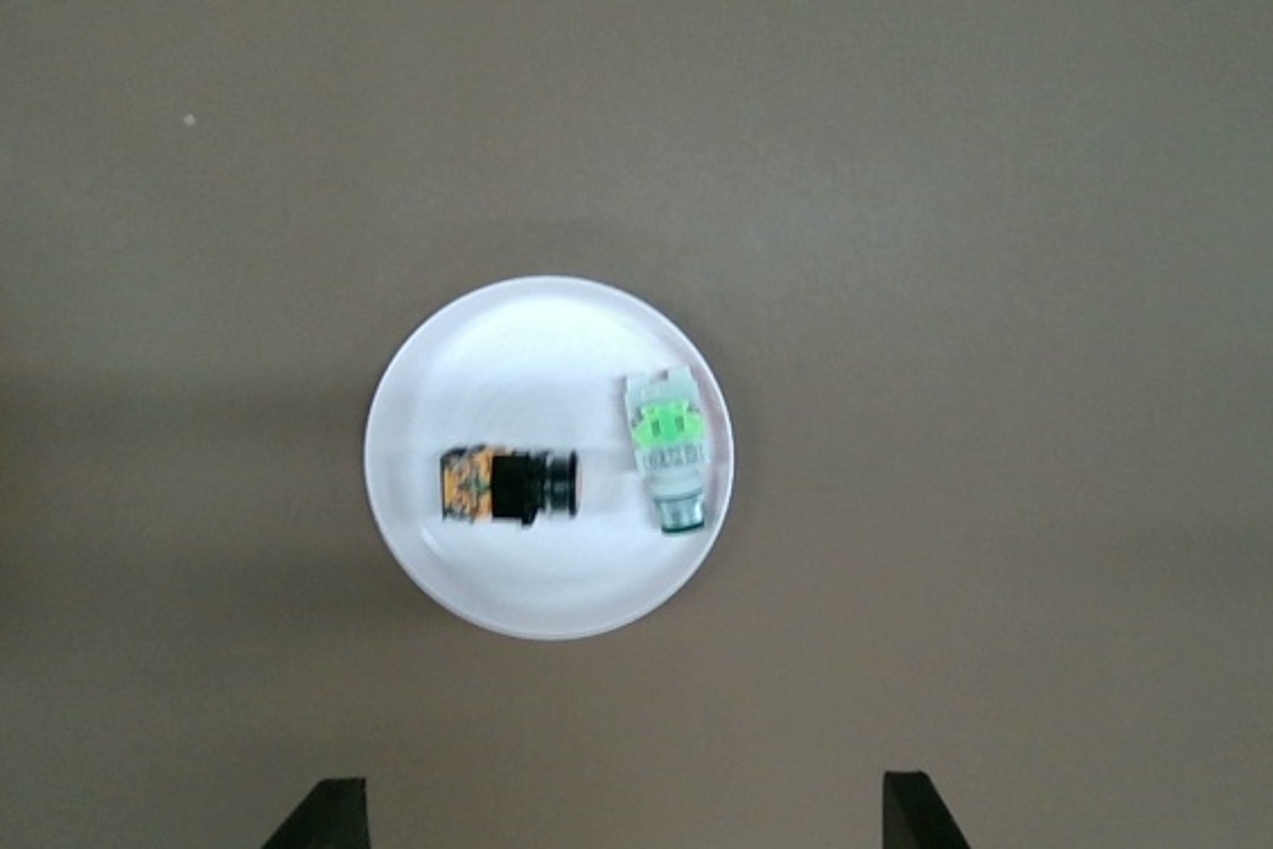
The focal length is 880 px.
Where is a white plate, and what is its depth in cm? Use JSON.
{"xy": [524, 362], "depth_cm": 44.1}
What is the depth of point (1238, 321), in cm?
47.0
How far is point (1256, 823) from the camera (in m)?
0.529
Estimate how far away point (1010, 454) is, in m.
0.473
